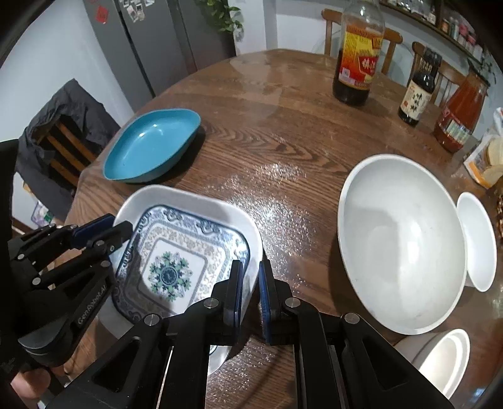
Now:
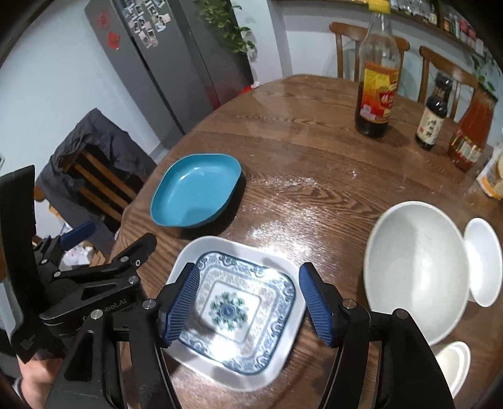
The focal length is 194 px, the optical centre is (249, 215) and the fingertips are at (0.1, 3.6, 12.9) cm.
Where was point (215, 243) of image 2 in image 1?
[160, 195]
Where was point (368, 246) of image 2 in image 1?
[341, 204]
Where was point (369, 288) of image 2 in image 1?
[345, 257]
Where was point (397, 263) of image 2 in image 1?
[379, 231]
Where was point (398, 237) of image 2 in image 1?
[377, 198]
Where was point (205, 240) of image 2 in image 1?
[150, 191]
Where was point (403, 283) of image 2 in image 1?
[387, 256]
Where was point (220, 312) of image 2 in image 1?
[160, 277]
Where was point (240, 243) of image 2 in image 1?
[187, 192]
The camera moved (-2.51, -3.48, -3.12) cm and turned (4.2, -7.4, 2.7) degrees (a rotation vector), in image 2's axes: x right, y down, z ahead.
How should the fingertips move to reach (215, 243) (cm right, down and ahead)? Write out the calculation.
Same point in image 1: (160, 195)
Lens distortion: small
Without the rotation = (160, 195) rotated by (-4.2, 7.4, -2.7) degrees = (189, 213)
Shift in y = 213 - 243 = -30 px
Pixels from centre = 213 - 215 = -2 px
Depth = (focal length · move down - pixels from centre · move ahead) / shift = (194 · (-3.48) - (-2) · (-3.12)) / (-30) = (-675.12 - 6.24) / (-30) = -681.36 / (-30) = 22.7 cm
Right of the camera ≈ -4.1 cm
Down from the camera ≈ 3.5 cm
Offset = (right, down, depth) - fingertips = (-4.1, 3.5, 22.7) - (0.1, 3.6, 12.9) = (-4.2, -0.1, 9.8) cm
Between the fingers? no
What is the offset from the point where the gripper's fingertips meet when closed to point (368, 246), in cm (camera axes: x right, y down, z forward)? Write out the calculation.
Same point in image 1: (341, 204)
Lens distortion: too large to triangulate
Depth by eye ≈ 13.9 cm
Right of the camera ≈ 10.0 cm
Down from the camera ≈ 2.6 cm
Offset = (right, down, depth) - fingertips = (10.0, 2.6, 13.9) - (0.1, 3.6, 12.9) = (9.9, -1.0, 1.0) cm
Between the fingers? no
